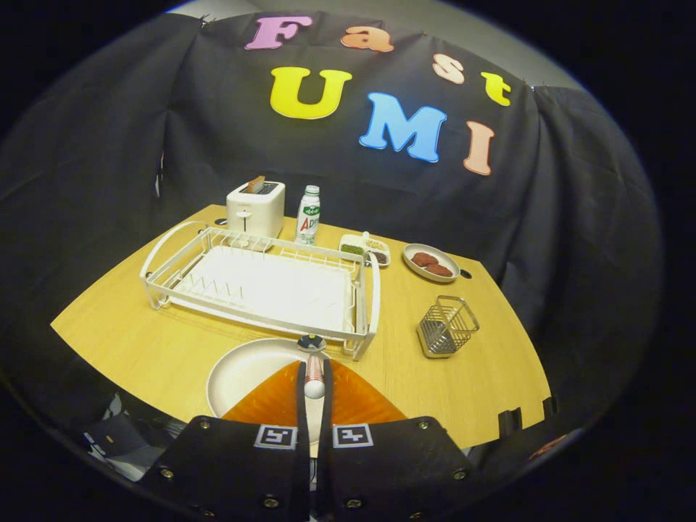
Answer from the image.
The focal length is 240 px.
| the counter @ 138,341 vs pixel 425,120 farther | pixel 425,120 |
| white dish rack pixel | 262,283 |
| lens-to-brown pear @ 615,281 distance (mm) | Brown pear not found. |
| cream plate pixel | 244,370 |
| pixel 274,187 depth (mm) | 653 |
